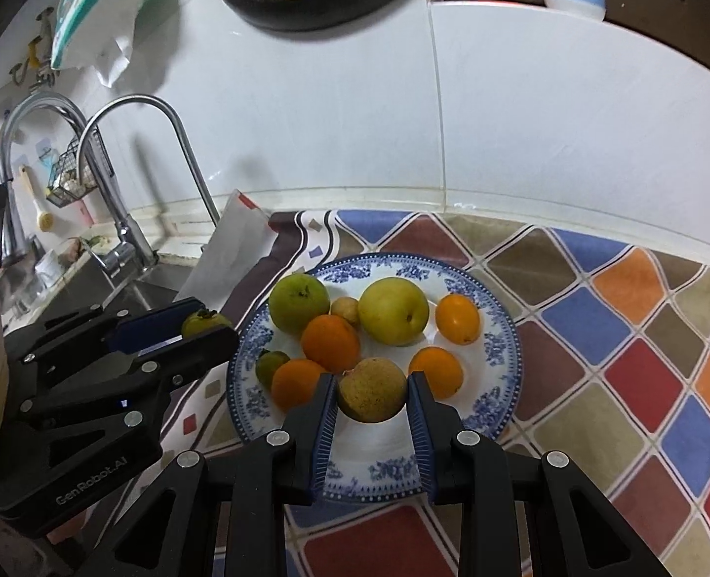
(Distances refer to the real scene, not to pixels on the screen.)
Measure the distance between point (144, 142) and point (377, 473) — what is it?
0.568m

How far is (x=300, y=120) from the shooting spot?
0.283 meters

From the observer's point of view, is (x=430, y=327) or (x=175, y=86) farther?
(x=175, y=86)

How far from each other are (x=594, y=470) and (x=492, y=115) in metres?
0.277

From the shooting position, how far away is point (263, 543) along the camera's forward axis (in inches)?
1.57

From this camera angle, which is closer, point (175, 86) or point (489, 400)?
point (489, 400)

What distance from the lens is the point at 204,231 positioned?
44.3 cm

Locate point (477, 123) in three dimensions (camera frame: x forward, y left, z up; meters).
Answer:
(0.221, -0.104, 0.144)

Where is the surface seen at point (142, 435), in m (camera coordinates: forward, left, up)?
(0.069, 0.066, -0.044)

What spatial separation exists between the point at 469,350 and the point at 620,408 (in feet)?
0.415

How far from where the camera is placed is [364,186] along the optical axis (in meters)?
0.313

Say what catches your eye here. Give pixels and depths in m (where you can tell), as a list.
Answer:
- plate [506, 334]: 0.197 m
- checkered cloth [664, 354]

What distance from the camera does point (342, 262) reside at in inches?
11.57

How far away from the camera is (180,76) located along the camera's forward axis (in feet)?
0.922

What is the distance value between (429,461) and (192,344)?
104mm

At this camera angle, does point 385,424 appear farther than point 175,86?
No

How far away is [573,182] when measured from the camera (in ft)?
0.697

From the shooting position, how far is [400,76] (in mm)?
218
